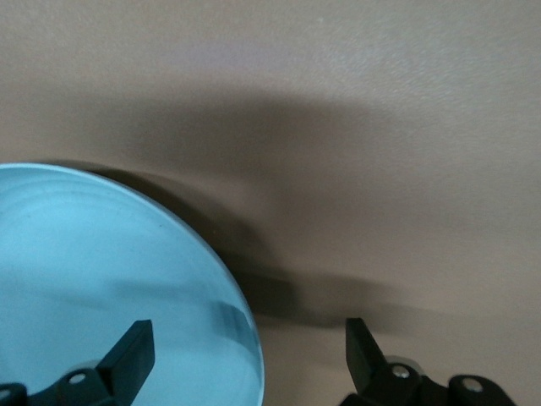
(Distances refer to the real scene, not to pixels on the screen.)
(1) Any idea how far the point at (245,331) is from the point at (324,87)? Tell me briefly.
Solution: Approximately 12.4 centimeters.
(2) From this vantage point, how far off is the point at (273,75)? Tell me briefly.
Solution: The camera is 13.9 centimeters from the point at (273,75).
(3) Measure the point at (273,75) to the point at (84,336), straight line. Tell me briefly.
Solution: Roughly 18.0 centimeters.
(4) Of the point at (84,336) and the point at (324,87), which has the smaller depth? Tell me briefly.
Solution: The point at (324,87), I think.
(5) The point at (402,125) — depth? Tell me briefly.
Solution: Roughly 13.8 centimeters from the viewpoint.
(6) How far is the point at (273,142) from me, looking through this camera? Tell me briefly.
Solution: I'd estimate 14.8 centimeters.
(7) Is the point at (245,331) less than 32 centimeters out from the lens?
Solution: Yes.
